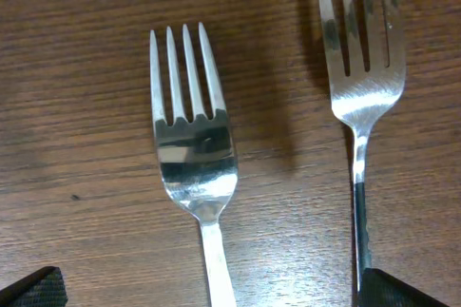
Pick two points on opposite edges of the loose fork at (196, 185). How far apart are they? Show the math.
Physical size ≈ 2.5 cm
Edge pixels: (166, 191), (237, 178)
Size in pixels = √((237 − 166)² + (191 − 178)²) = 72 px
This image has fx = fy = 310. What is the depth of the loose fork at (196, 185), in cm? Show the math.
Distance from the camera = focal length × physical size / size in pixels = 310 × 2.5 / 72 = 10.8 cm
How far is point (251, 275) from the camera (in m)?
0.137
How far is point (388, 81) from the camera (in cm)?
10.3
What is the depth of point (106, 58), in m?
0.109
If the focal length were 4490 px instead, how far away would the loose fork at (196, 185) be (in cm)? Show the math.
Distance from the camera = focal length × physical size / size in pixels = 4490 × 2.5 / 72 = 155.9 cm
